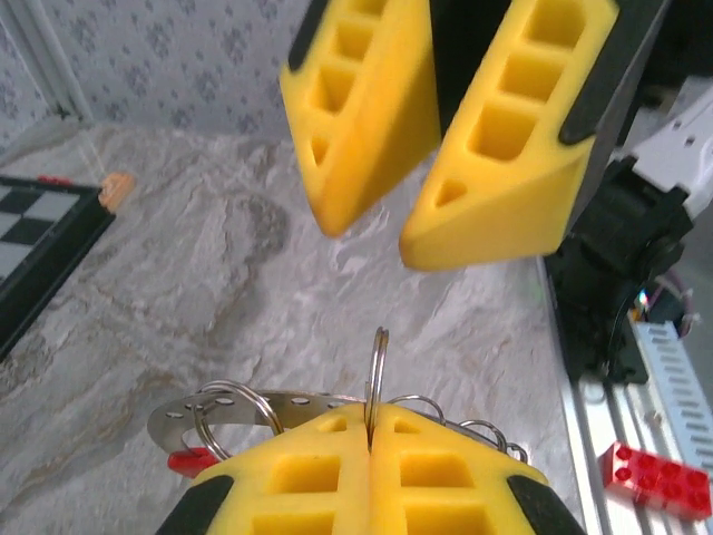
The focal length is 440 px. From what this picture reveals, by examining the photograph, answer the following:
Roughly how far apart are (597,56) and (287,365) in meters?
0.36

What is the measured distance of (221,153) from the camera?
0.62 metres

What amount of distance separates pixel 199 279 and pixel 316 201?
40.0cm

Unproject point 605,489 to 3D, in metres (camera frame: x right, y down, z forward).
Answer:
(0.187, 0.170, 0.331)

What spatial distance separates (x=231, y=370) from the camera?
39.0 centimetres

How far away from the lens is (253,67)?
65.5cm

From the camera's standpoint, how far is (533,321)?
1.434 feet

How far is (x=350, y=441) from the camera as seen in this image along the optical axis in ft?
0.24

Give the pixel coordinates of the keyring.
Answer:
(377, 362)

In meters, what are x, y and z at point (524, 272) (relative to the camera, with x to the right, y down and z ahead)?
(0.179, 0.005, 0.481)

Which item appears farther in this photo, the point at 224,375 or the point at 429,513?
the point at 224,375

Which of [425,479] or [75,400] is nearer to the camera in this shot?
[425,479]

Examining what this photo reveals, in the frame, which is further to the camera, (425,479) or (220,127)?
(220,127)

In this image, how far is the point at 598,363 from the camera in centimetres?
39.5

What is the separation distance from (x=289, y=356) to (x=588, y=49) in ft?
1.19

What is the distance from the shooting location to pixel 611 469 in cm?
32.9

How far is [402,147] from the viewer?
0.390 ft

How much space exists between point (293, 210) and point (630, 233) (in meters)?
0.36
